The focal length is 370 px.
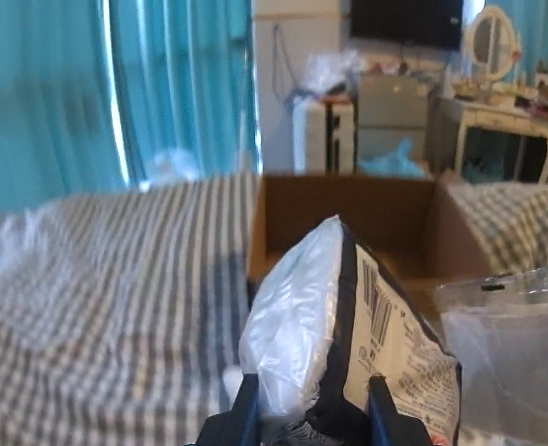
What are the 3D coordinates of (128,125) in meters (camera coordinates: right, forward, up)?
(-0.943, 2.198, 0.661)

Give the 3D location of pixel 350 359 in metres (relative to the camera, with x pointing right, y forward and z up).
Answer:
(0.024, 0.107, -0.042)

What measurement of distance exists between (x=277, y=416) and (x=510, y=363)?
126mm

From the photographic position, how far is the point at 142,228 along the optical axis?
549 mm

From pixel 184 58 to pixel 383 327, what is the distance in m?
2.308

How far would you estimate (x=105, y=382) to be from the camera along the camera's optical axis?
29.6cm

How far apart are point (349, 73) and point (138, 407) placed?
1.901 metres

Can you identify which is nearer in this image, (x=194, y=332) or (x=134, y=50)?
(x=194, y=332)

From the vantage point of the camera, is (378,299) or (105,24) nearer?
(378,299)

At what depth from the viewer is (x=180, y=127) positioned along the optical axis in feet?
7.431

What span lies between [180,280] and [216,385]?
16.1cm

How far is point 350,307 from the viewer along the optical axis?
0.119 meters

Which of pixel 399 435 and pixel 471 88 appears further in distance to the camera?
pixel 471 88

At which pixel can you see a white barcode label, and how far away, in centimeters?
[380, 330], 12.5 centimeters

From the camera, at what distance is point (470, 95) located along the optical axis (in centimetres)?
186.7

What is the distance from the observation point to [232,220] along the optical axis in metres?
0.525

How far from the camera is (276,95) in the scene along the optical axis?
215.2 centimetres

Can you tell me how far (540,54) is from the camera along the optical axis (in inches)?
72.92
